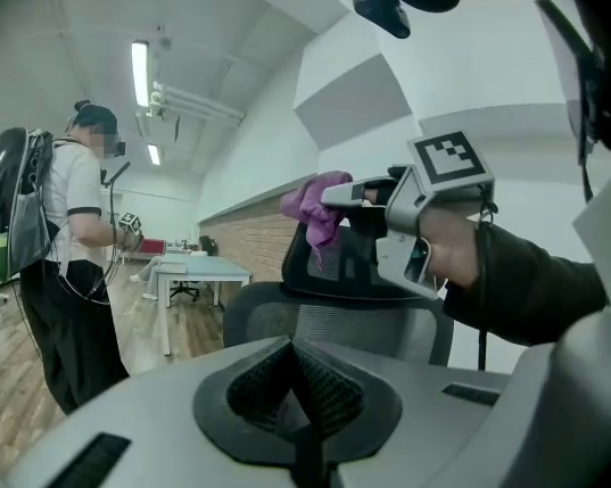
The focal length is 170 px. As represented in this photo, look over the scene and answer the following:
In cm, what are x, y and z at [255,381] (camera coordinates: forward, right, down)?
(6.7, -2.3, 6.7)

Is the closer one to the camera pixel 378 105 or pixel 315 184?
pixel 315 184

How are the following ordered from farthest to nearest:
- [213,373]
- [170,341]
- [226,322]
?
[170,341] > [226,322] > [213,373]

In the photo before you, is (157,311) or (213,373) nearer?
(213,373)

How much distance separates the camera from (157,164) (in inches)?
127.72

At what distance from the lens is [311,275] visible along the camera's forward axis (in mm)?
316

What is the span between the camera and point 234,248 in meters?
1.99

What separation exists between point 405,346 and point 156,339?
195.4 centimetres

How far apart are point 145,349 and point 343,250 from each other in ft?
5.92

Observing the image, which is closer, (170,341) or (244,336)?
(244,336)

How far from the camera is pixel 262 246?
1.47 meters

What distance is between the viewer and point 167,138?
2.50 metres

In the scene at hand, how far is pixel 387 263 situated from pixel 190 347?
5.887 ft

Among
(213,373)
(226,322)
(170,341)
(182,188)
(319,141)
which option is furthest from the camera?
(182,188)

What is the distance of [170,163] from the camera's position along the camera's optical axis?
11.312 ft

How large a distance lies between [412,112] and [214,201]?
2875 mm

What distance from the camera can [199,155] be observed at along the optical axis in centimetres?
339.0

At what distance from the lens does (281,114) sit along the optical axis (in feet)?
4.04

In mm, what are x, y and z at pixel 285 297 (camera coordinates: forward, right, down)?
(311, -38, 101)

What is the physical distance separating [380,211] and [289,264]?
0.545ft

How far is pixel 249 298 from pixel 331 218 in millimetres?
196

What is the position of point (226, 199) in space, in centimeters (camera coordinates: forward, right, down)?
(204.5, -99.9, -58.4)

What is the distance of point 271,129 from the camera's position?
133.3 cm
